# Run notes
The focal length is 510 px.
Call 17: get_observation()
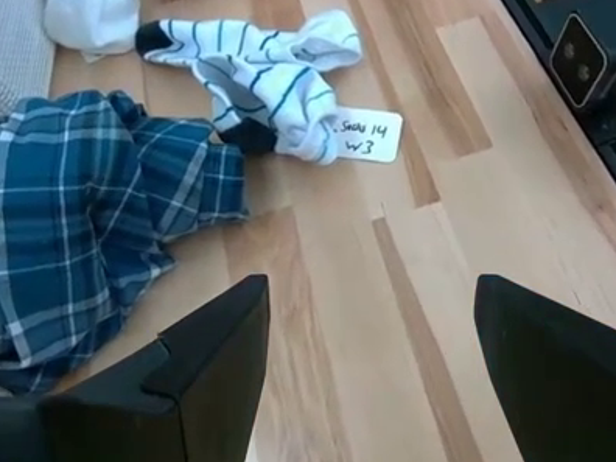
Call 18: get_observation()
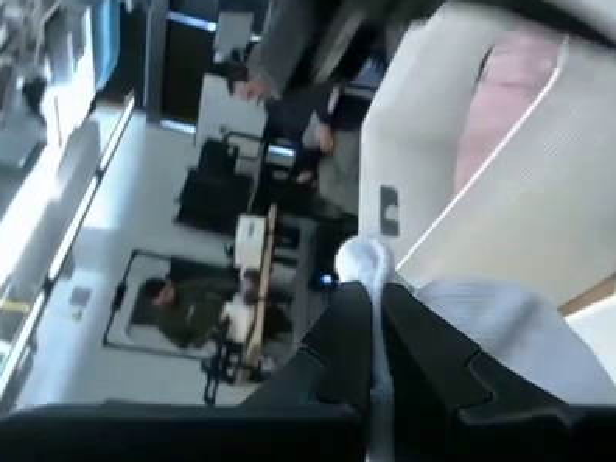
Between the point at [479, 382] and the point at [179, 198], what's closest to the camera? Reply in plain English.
Looks like the point at [479, 382].
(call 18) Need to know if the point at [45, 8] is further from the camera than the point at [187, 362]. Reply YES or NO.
NO
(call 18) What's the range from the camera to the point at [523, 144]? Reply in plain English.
336 mm from the camera.
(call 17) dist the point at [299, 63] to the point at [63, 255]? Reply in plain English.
About 178 mm, straight-line.
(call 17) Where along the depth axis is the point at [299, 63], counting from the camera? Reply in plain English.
Roughly 316 mm.
